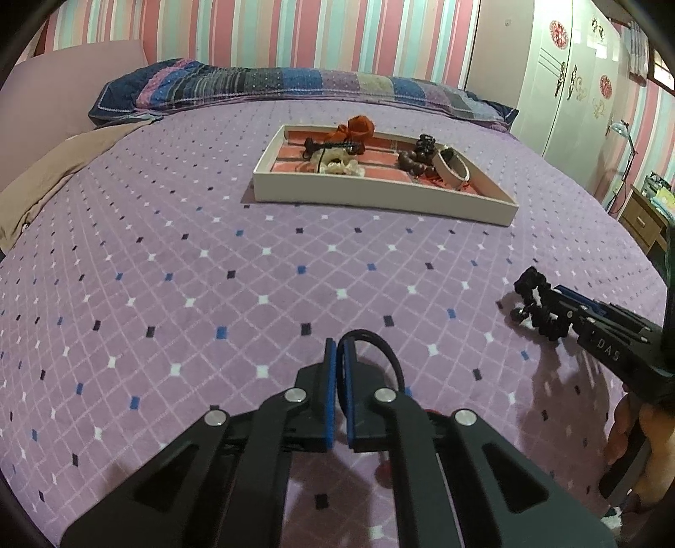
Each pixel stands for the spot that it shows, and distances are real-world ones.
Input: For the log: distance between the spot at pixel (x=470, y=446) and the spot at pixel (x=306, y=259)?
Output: roughly 17.4cm
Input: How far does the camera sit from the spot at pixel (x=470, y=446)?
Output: roughly 4.8cm
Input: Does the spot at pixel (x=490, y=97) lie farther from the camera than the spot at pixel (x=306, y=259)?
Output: yep
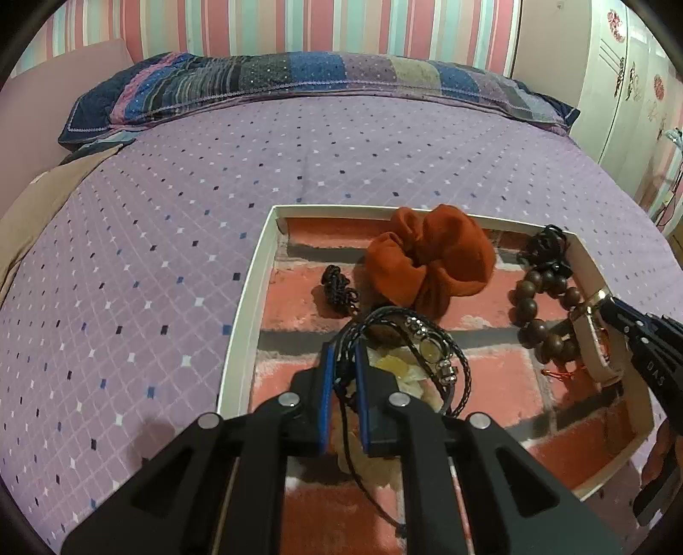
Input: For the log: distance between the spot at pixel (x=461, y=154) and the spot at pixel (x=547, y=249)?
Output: roughly 25.8cm
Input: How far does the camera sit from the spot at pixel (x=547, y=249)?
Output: roughly 19.4cm
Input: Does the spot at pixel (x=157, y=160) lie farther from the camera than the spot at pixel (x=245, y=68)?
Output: nope
